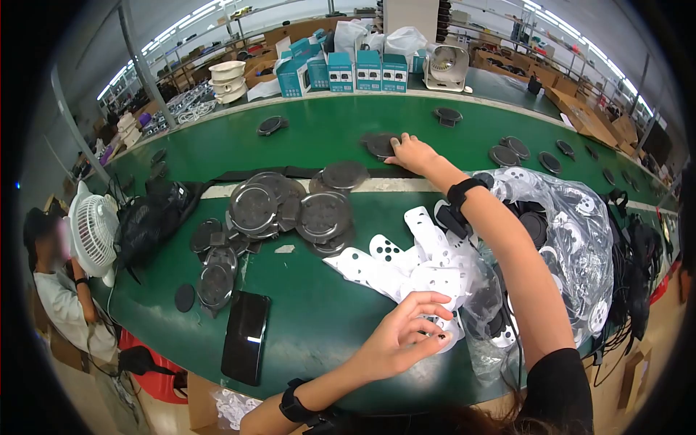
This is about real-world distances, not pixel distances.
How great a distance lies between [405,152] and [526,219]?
0.29 m

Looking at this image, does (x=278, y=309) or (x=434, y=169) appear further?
(x=434, y=169)

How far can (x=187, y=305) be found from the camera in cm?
31.3

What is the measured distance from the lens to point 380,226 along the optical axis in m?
0.39

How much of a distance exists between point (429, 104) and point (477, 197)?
630 millimetres

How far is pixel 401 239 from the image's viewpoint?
373 millimetres

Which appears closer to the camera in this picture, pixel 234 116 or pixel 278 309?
pixel 278 309

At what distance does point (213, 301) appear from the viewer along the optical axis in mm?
307

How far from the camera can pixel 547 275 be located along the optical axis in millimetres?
175

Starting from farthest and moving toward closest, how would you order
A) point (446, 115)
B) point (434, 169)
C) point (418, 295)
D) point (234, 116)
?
point (234, 116), point (446, 115), point (434, 169), point (418, 295)

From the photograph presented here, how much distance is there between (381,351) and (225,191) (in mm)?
483

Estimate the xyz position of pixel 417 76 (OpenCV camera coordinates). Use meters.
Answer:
(0.241, -0.587, 0.750)

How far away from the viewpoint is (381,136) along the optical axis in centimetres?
49.9

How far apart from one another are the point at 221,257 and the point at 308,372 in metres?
0.25

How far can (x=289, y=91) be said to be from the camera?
66.7 centimetres

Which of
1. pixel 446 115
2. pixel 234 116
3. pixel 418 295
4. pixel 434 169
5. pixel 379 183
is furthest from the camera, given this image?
pixel 234 116

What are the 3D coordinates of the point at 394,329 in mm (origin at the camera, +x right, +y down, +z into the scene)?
(38, 113, 208)

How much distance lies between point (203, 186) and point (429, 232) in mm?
546

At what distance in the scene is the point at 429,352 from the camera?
173mm

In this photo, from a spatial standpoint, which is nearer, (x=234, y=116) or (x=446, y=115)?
(x=446, y=115)

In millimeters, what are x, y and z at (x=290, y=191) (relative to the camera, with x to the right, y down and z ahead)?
(-130, -55, 411)

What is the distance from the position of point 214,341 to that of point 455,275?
0.41 m

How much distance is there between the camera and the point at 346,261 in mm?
356
